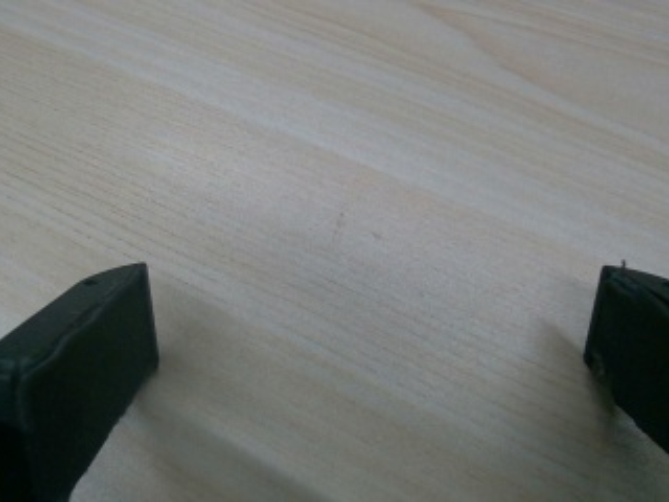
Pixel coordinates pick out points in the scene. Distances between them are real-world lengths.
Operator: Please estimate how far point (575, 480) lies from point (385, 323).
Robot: About 1.9in apart.
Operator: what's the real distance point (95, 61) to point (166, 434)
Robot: Estimated: 4.6in.
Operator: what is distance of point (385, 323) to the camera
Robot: Depth: 4.1in.
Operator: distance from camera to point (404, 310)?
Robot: Close to 4.2in.
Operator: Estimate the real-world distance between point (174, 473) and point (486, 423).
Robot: My estimate is 2.6in.
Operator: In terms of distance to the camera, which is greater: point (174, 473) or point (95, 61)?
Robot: Point (95, 61) is further away.
